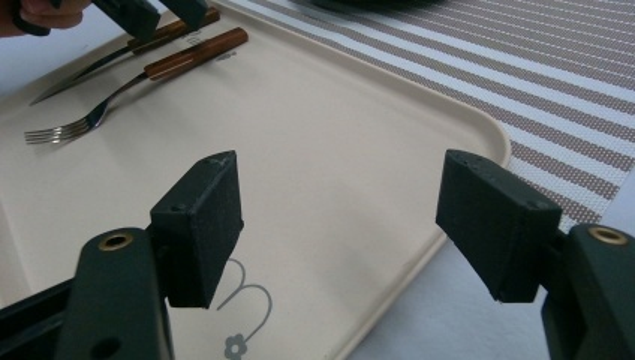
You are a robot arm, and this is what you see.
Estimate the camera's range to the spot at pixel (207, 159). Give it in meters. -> 0.099 meters
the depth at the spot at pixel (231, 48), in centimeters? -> 30.8 centimeters
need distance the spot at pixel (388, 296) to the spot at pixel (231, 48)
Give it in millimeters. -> 265 millimeters
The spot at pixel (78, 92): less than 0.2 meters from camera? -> nope
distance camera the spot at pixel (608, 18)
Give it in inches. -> 9.7 inches
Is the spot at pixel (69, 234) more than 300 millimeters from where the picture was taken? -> nope
